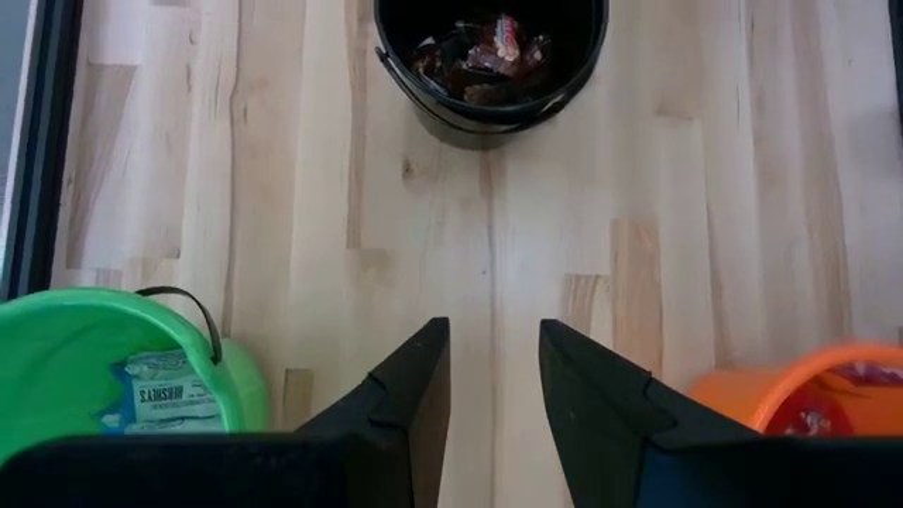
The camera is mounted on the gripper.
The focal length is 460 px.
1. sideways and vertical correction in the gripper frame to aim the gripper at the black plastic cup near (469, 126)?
Left: 0.1 in, then up: 1.4 in.
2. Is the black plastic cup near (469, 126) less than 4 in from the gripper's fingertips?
No.
